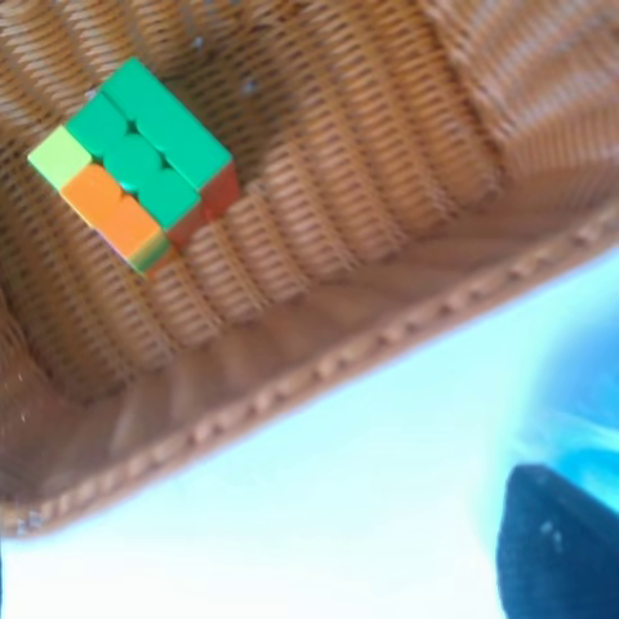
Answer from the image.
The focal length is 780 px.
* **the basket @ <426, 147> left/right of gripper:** Right
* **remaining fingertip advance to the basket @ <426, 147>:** 0.250m
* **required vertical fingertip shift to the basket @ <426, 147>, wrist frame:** Up 0.007m
